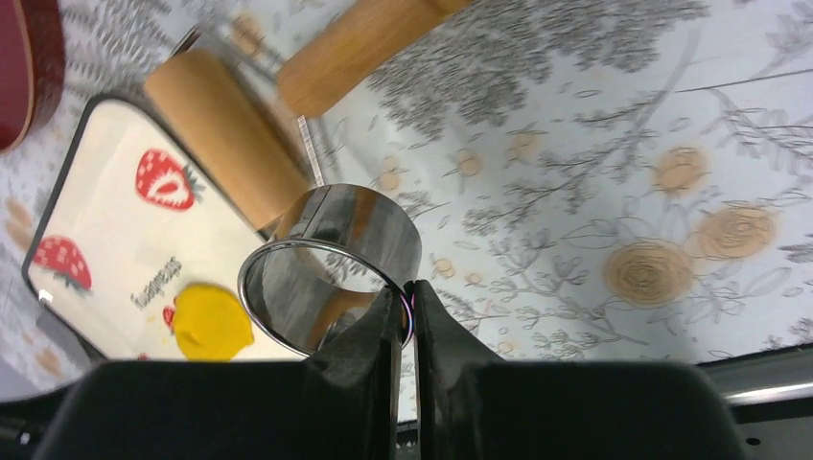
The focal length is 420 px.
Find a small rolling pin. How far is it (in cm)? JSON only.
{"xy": [210, 114], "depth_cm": 21.2}
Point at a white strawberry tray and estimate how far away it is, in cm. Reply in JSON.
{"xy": [142, 232], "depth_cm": 33.6}
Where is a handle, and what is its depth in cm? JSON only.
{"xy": [382, 24], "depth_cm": 16.3}
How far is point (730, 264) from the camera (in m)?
0.190
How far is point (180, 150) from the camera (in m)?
0.254
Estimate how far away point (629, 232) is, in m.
0.200
